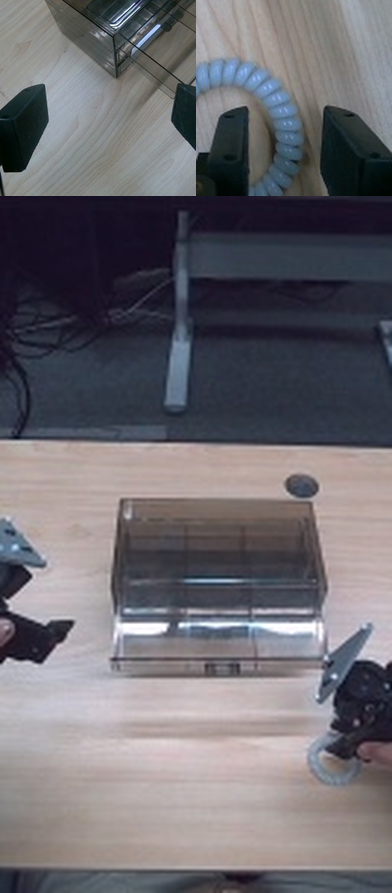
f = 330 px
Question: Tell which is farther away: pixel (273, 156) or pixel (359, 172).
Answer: pixel (273, 156)

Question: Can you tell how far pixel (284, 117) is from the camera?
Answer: around 10.9 cm

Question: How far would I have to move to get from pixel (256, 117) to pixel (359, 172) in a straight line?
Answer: around 5.0 cm

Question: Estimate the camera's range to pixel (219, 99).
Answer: around 11.1 cm

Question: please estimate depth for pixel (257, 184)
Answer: around 10.9 cm

